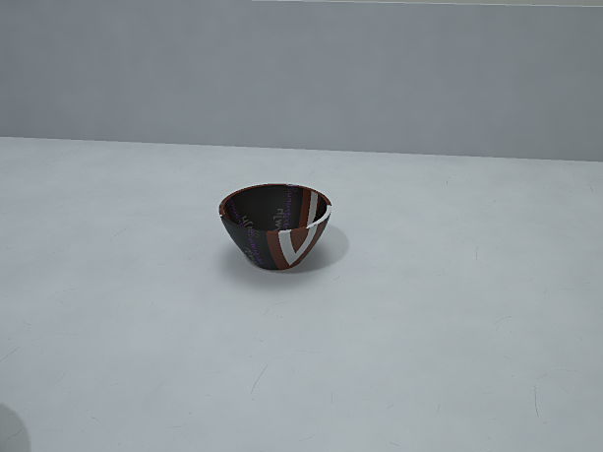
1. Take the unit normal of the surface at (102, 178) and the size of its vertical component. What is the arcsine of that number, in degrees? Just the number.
90
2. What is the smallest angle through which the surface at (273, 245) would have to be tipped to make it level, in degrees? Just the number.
69
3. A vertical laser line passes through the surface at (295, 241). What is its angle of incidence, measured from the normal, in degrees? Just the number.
71
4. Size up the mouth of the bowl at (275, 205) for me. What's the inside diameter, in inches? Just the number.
3.3
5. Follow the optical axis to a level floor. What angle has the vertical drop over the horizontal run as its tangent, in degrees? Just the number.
28
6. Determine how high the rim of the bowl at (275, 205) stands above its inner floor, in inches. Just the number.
1.8
